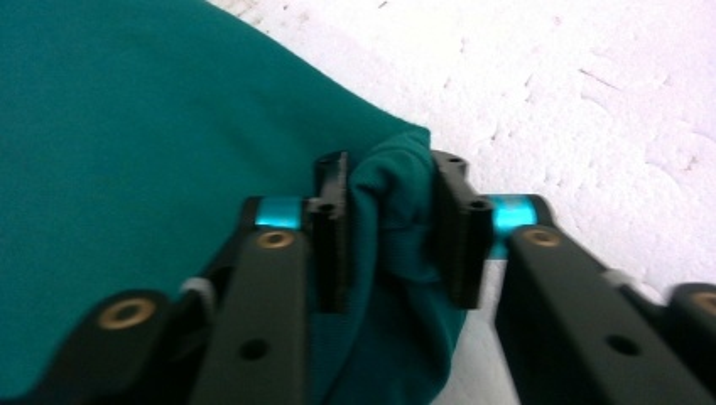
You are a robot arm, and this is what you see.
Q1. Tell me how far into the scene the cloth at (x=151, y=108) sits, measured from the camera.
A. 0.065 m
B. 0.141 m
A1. B

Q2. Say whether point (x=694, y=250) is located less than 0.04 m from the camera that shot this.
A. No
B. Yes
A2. A

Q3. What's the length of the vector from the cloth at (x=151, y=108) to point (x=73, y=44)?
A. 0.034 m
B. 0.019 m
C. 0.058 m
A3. C

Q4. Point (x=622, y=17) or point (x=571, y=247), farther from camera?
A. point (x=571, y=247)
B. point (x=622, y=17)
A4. B

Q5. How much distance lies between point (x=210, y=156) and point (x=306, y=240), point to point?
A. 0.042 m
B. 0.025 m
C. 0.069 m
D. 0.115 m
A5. C

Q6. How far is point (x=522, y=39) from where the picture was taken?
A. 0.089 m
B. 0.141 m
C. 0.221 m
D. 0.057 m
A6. B

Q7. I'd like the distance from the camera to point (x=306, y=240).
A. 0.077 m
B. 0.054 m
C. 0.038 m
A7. A

